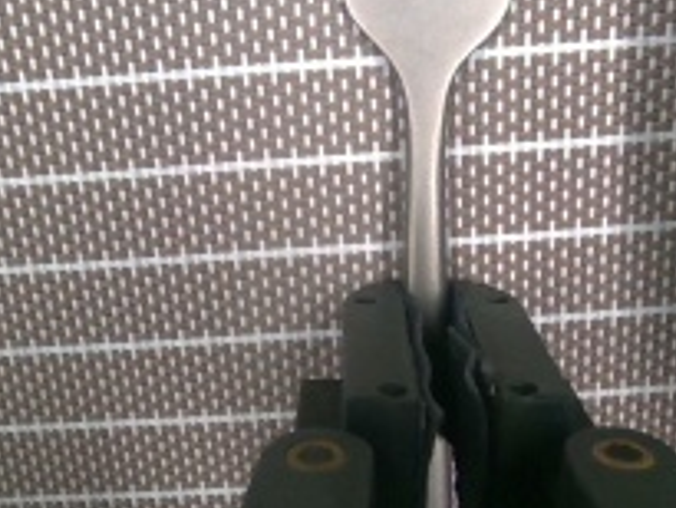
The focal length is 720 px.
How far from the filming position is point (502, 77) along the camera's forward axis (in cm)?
9.7

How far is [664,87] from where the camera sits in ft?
0.32

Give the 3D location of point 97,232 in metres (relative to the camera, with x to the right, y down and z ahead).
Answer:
(-0.034, -0.003, 0.104)

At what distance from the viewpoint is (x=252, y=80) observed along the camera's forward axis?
0.323 ft

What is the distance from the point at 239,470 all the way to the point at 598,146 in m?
0.07

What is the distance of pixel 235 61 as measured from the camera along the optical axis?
9.8 cm

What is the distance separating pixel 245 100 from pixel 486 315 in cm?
4.4

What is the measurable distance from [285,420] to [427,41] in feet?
0.19

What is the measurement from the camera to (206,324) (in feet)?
0.35

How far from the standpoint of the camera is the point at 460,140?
0.326 ft

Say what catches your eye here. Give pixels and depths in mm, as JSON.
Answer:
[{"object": "striped brown placemat", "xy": [74, 232], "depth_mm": 104}, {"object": "silver fork", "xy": [423, 1], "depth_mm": 94}]

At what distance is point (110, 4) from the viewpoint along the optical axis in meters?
0.10

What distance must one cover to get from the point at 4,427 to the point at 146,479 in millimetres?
23

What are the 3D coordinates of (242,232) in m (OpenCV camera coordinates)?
(-0.013, -0.003, 0.103)

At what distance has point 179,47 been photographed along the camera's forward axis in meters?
0.10

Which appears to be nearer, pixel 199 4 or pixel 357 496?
pixel 357 496
